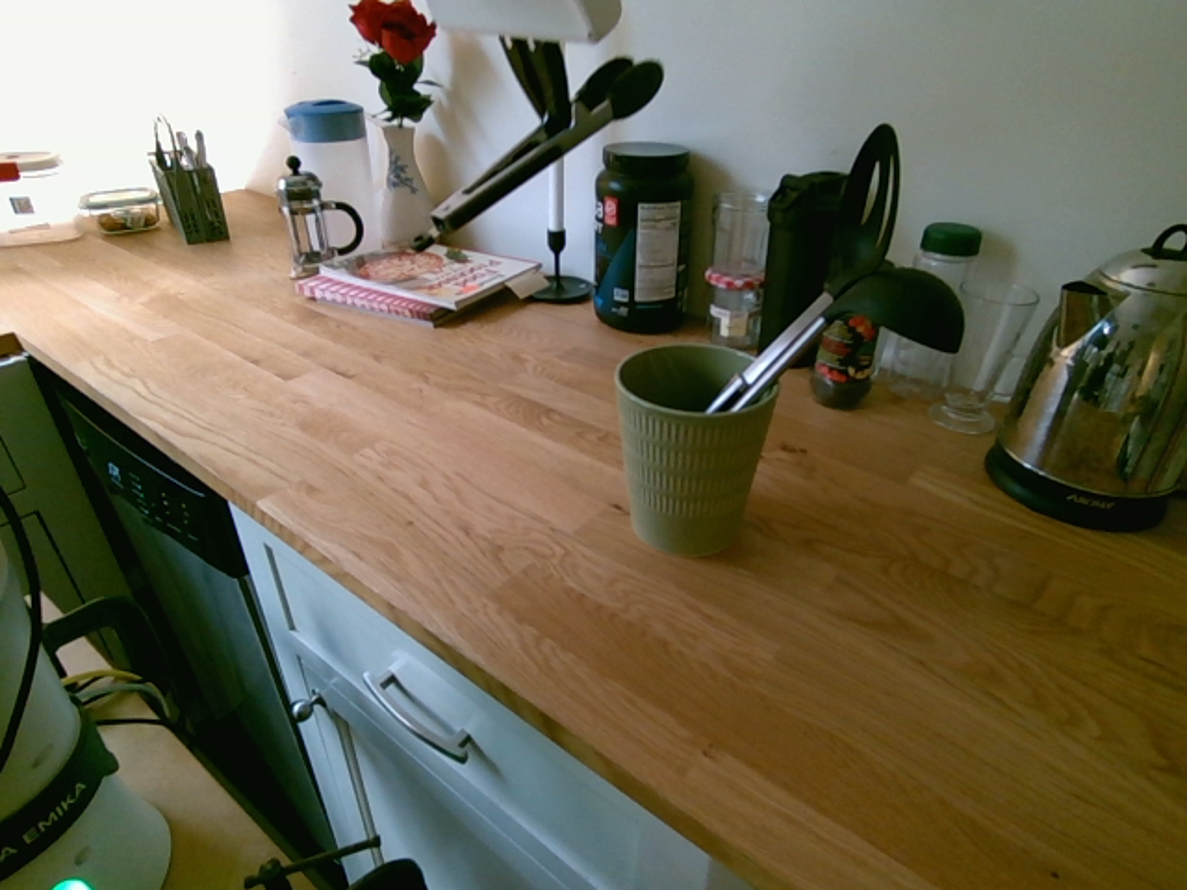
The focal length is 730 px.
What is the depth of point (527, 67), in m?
0.633
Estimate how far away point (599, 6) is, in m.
0.540
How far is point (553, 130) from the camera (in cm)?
67.5
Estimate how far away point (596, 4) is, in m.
0.537
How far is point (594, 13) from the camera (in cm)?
53.9
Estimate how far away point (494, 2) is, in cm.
58.9
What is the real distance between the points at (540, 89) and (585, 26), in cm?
10.7
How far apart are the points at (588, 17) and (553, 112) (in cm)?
12.7
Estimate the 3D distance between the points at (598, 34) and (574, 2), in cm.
2.8
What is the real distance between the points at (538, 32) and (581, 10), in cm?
6.0
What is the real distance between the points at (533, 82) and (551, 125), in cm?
4.1
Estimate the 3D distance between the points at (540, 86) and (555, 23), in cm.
7.9
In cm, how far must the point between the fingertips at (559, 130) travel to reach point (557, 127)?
1.5
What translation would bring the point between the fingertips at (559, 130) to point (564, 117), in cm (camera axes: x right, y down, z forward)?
0.6, -0.6, -1.3
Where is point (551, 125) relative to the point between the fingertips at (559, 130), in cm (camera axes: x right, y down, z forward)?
-0.6, 0.2, -1.7
